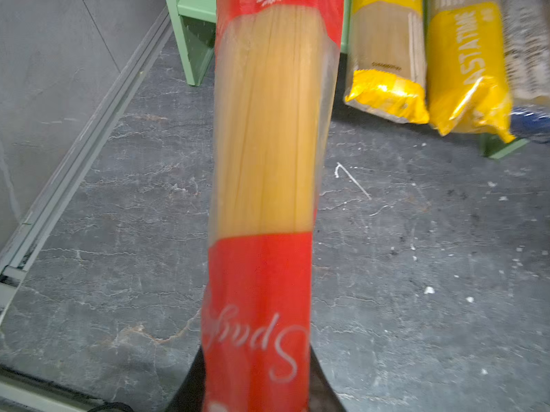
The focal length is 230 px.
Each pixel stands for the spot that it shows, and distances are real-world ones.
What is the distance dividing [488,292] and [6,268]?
0.61 meters

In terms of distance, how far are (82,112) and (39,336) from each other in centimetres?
31.6

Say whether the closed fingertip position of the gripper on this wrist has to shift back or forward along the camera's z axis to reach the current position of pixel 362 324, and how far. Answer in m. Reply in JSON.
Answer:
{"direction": "forward", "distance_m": 0.191}

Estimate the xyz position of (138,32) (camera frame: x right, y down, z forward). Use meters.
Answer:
(-0.279, -0.331, 0.435)

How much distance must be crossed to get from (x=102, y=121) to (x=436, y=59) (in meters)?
0.45

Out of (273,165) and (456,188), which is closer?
(273,165)

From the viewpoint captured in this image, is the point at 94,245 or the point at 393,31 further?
the point at 94,245

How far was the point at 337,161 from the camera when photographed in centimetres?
36.2

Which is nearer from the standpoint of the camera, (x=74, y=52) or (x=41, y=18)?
(x=41, y=18)

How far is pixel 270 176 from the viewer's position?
0.07 meters

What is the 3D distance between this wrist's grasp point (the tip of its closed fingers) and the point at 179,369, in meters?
0.21

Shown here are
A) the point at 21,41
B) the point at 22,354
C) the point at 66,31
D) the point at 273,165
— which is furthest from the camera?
the point at 66,31

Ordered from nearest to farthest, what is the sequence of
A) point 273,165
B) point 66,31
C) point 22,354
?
1. point 273,165
2. point 22,354
3. point 66,31

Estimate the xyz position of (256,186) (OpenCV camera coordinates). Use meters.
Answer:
(-0.006, -0.005, 0.068)

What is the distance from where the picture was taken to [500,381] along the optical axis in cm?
28.9

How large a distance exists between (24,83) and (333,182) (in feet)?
1.42

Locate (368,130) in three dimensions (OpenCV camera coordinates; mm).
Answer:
(151, -117, 390)

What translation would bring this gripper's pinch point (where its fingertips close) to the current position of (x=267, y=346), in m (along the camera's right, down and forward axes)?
(0.006, -0.017, -0.043)

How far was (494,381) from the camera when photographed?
288 millimetres

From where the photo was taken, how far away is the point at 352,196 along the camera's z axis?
0.34 metres

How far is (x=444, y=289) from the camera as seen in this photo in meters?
0.32

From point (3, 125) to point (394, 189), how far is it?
528 millimetres

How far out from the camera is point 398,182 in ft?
1.19

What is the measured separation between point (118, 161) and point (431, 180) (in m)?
0.47

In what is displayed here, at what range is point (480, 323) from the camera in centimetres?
30.8

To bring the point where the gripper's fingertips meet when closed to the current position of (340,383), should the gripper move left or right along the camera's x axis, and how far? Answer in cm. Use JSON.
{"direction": "right", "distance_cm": 7.8}

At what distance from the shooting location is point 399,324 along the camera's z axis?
0.964 ft
